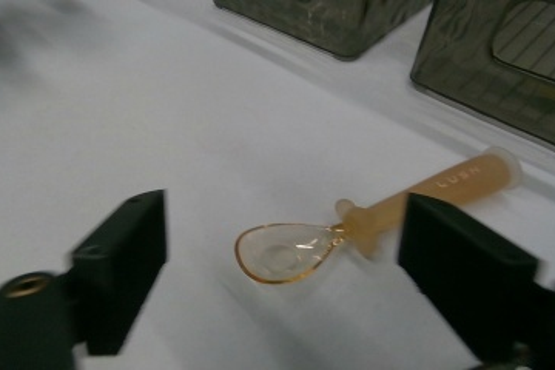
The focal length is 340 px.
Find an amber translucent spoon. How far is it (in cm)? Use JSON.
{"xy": [282, 250], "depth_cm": 14.8}
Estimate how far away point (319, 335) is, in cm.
12.6
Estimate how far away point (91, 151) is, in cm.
20.1
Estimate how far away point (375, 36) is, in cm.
22.4
